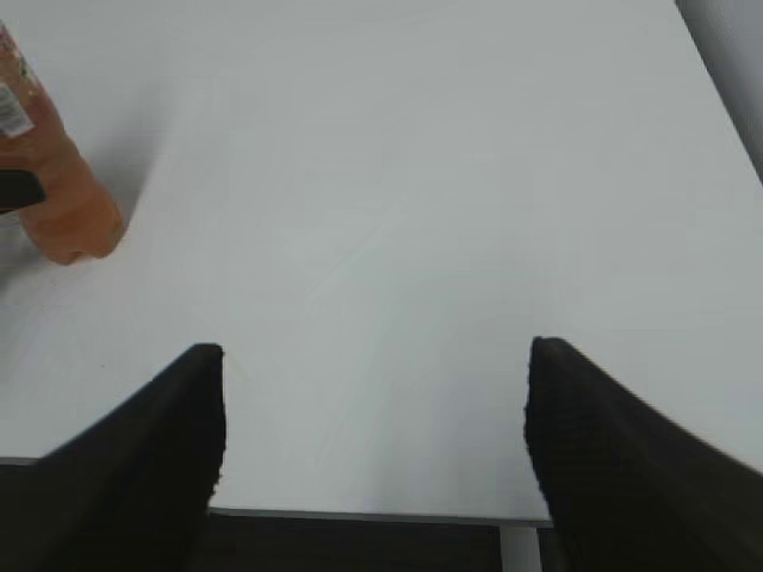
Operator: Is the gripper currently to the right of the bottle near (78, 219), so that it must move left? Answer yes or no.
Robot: Yes.
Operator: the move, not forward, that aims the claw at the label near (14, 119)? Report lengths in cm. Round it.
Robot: Left by 21 centimetres / up by 1 centimetre.
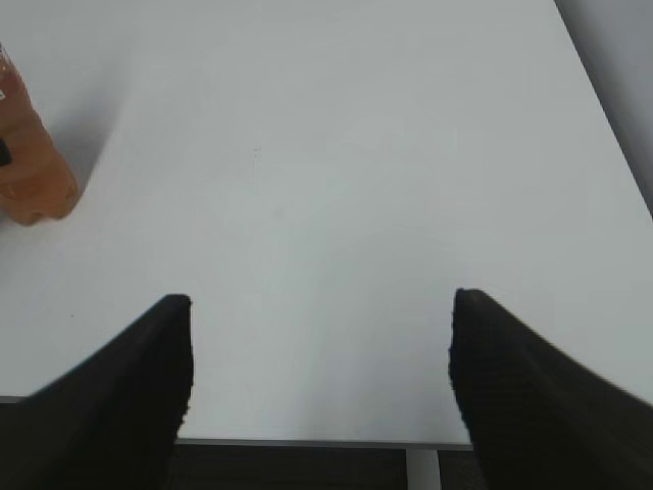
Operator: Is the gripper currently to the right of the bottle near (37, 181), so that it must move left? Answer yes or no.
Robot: Yes.
